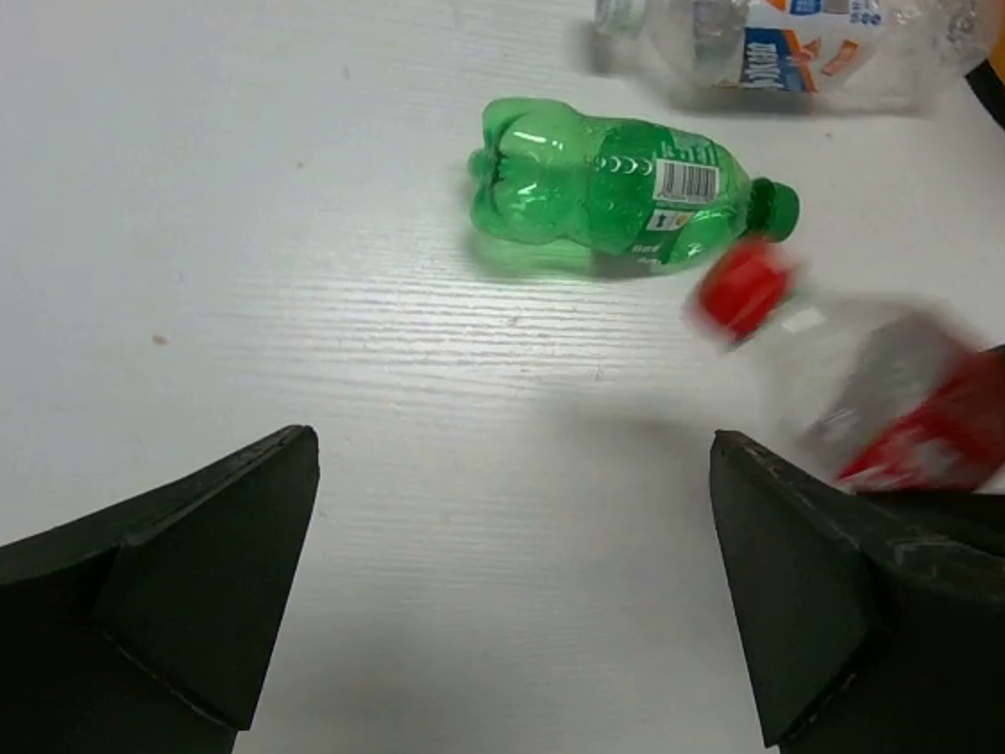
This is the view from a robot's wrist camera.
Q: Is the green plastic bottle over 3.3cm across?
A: Yes
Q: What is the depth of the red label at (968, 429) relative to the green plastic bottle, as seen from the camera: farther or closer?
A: Closer
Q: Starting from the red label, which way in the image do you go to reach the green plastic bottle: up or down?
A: Up
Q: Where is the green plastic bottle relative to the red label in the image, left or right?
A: Left
